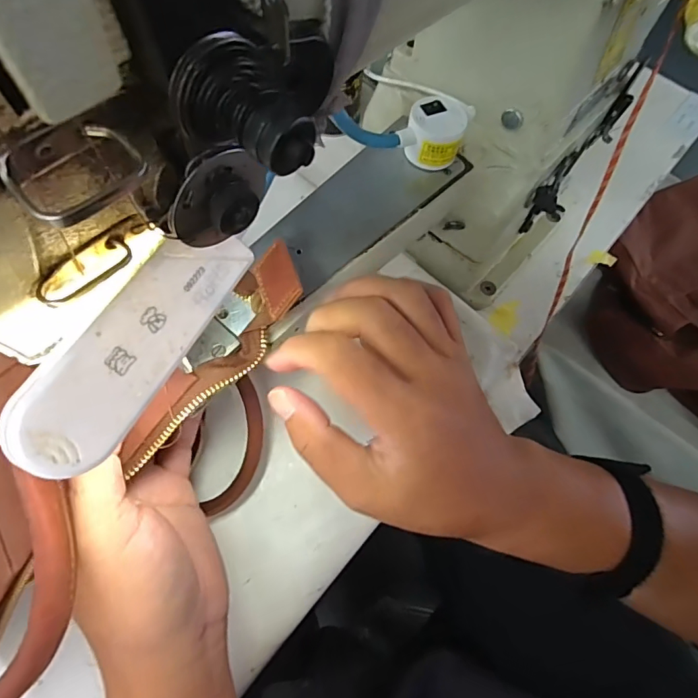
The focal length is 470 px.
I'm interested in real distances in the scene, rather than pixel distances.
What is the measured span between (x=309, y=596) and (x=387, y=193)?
10.62 inches

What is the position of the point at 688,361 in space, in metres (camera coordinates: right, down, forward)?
(0.412, 0.012, 0.553)

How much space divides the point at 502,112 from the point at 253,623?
0.37m

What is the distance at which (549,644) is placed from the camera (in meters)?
0.45

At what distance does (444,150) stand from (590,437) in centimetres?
58.8

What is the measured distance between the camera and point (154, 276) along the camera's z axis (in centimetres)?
12.4

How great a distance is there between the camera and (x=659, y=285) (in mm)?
598

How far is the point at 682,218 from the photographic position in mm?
643

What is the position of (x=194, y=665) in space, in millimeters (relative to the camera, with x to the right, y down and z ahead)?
(-67, 137, 224)

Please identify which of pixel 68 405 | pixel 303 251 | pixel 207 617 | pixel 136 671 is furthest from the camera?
pixel 303 251

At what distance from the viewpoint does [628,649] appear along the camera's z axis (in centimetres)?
43.1

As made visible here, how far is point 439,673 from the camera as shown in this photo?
453 mm

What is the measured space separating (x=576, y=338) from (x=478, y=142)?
0.43 m

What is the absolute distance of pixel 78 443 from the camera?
4.44 inches

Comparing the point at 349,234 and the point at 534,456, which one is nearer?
the point at 534,456

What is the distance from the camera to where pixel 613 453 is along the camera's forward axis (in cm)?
70.2

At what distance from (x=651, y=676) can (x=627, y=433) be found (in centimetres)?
31.9

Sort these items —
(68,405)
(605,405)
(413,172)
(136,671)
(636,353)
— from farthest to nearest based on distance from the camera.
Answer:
(605,405) → (636,353) → (413,172) → (136,671) → (68,405)

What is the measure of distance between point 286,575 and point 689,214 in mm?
714

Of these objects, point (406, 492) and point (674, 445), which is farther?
point (674, 445)

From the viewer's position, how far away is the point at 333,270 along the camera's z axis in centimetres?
27.1

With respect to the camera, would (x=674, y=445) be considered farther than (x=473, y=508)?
Yes

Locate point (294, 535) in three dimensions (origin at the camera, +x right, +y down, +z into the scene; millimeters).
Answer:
(-38, 132, 355)
